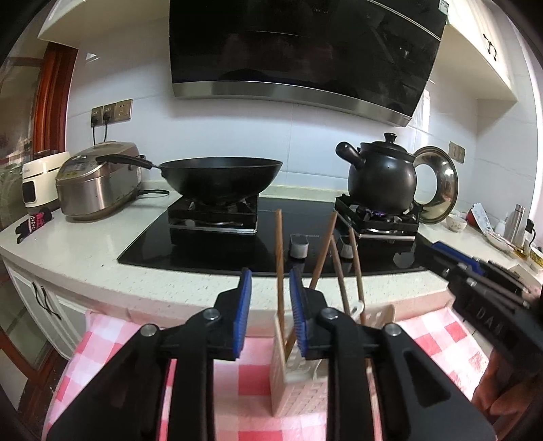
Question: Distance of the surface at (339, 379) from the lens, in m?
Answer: The distance between the lens and the surface at (339, 379) is 0.049 m.

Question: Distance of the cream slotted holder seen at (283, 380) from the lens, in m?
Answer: The distance between the lens and the cream slotted holder seen at (283, 380) is 0.134 m.

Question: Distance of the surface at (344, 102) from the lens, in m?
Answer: The distance between the lens and the surface at (344, 102) is 0.622 m.

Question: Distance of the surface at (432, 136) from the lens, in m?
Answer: The distance between the lens and the surface at (432, 136) is 0.755 m.

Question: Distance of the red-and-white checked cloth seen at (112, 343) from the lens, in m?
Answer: The distance between the lens and the red-and-white checked cloth seen at (112, 343) is 0.242 m.

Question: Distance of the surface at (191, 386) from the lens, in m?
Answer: The distance between the lens and the surface at (191, 386) is 0.047 m.

